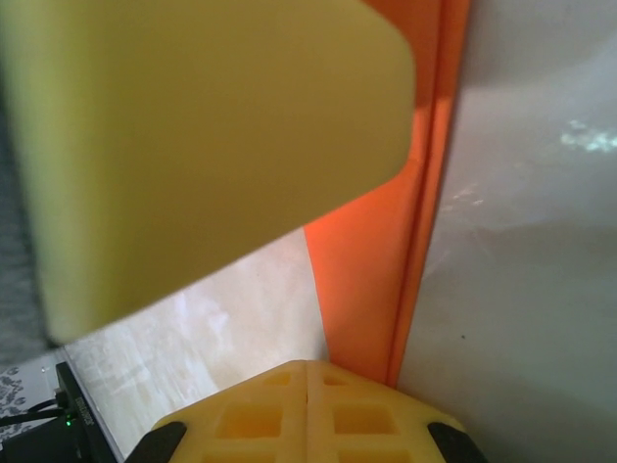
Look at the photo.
Relative to the camera, point (140, 336) is deeper than point (302, 344) by 9.8 cm.
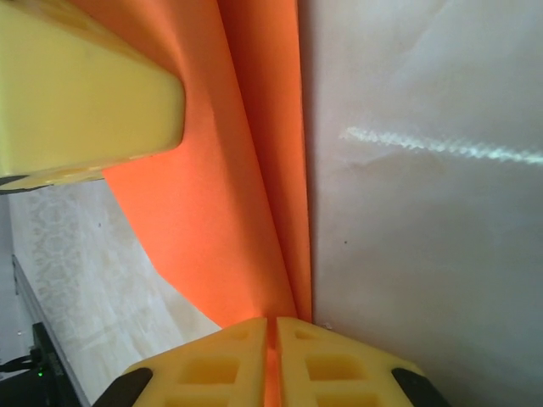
Relative to the camera, point (53, 296) is deeper than point (162, 182) by 25.8 cm.
